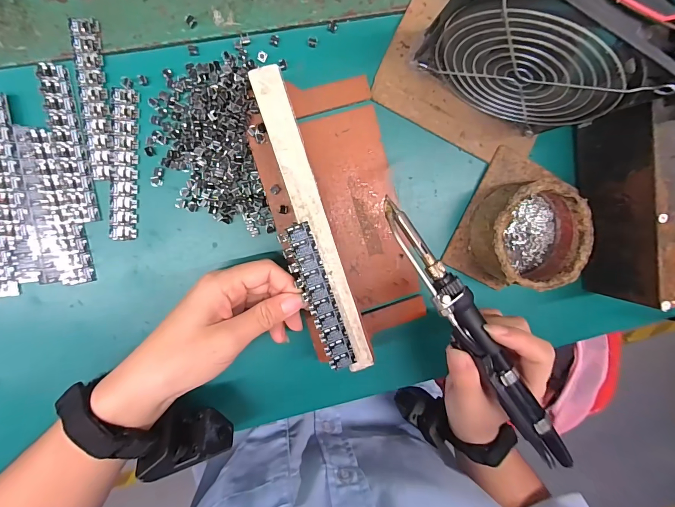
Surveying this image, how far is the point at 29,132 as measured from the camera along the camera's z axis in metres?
0.235

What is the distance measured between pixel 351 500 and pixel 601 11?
1.058 ft

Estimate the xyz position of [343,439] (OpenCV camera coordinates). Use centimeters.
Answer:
(0.5, 17.4, 31.9)

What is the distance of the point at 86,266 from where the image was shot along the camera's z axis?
254mm

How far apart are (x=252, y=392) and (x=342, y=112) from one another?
0.243 meters

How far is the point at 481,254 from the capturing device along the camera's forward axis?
288mm

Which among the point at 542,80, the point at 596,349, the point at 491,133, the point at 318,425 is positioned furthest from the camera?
the point at 596,349

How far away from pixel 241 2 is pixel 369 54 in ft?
0.329

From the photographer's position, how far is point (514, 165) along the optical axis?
287mm

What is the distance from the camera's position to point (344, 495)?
247 mm

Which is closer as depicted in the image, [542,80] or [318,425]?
[542,80]

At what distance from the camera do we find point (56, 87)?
0.784 feet

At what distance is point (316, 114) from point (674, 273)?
0.940 ft

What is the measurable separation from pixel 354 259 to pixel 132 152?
0.186 m

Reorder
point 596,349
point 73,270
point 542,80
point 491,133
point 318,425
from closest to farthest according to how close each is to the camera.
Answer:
point 542,80 → point 73,270 → point 491,133 → point 318,425 → point 596,349

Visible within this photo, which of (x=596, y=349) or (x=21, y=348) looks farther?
(x=596, y=349)

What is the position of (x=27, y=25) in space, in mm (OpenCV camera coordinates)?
(-213, -157, 234)

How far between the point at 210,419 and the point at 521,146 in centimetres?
32.4

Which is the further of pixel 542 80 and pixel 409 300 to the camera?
pixel 409 300

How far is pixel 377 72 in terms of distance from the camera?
268 millimetres

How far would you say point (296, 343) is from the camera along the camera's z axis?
311 millimetres

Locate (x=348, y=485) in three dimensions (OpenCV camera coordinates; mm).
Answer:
(8, 174, 256)

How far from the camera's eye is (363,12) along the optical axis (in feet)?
0.857
